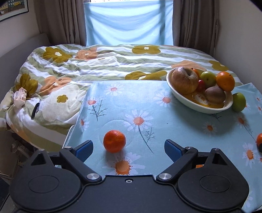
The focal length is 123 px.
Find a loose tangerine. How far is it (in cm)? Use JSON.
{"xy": [114, 141], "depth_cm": 19.5}
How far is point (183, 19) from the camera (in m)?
1.011
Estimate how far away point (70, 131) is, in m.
0.197
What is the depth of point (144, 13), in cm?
111.3
